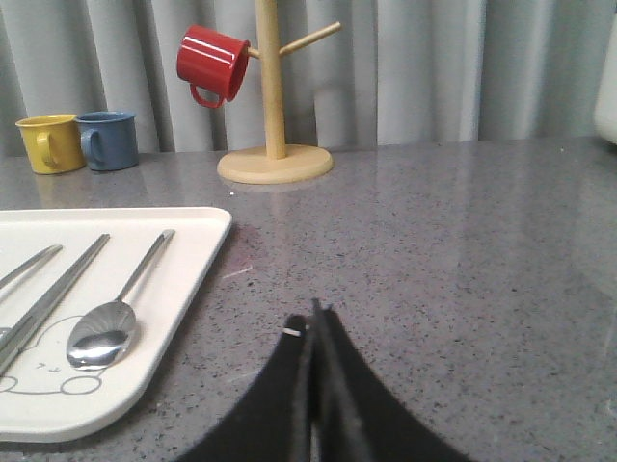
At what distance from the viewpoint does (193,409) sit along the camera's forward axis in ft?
0.753

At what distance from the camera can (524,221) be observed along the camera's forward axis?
0.417 metres

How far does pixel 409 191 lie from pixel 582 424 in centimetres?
32.1

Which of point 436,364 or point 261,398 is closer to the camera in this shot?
point 261,398

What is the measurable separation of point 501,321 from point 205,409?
0.175 meters

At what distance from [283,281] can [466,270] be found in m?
0.130

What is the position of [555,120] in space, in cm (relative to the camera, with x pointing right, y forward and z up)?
(36.2, 69.3, 14.4)

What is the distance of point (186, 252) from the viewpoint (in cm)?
38.7

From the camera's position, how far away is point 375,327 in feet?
0.928

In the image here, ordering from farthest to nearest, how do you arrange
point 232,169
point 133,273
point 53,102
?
1. point 53,102
2. point 232,169
3. point 133,273

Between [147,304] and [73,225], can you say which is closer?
[147,304]

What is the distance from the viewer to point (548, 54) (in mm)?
646

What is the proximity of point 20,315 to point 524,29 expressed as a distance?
2.166 feet

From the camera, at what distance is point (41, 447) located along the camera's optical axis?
0.213 metres

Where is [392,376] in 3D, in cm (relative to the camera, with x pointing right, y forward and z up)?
(4.5, 24.3, -8.0)

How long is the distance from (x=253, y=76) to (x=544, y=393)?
550 mm

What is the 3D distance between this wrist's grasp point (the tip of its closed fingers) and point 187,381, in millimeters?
155

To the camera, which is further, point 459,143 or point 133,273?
point 459,143

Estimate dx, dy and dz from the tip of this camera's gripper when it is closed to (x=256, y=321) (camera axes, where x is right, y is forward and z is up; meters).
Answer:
(-0.033, 0.178, -0.031)

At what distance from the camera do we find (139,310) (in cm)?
31.1

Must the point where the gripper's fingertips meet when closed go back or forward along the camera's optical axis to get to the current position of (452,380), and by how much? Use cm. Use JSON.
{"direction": "forward", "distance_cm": 12.2}

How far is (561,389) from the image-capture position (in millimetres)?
230

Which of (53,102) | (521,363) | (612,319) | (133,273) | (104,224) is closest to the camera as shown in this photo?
(521,363)

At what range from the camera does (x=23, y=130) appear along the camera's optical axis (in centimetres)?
61.3

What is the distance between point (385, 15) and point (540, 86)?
238mm

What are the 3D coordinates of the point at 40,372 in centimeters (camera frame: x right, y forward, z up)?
(-14.3, 25.9, -8.3)

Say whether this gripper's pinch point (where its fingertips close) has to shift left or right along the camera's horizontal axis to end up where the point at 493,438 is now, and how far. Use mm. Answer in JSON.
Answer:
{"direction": "right", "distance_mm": 78}
